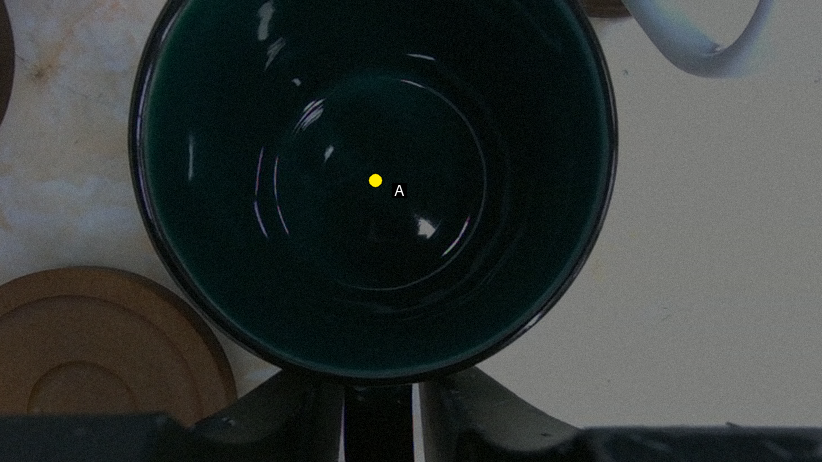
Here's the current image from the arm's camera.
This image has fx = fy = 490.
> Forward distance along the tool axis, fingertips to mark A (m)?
0.029
